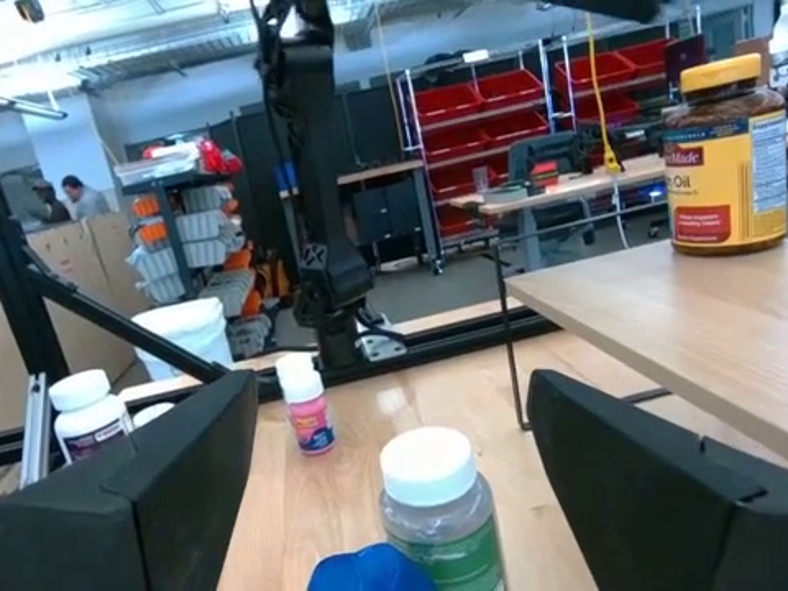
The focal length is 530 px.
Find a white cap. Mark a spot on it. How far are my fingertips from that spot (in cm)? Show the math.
Where the fingertips would meet: pixel (391, 389), depth ≈ 10.9 cm
White cap: pixel (434, 491), depth ≈ 26.7 cm
Ahead = object depth - fingertip depth = 26.7 - 10.9 = 15.8 cm
Right of the fingertips ≈ 3.7 cm
Down from the fingertips ≈ 7.9 cm
Distance = √(ahead² + right² + down²) = √(15.8² + 3.7² + 7.9²) = 18.0 cm
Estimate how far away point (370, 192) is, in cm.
411.2
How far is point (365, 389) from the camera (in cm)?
65.4
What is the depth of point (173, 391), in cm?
74.2
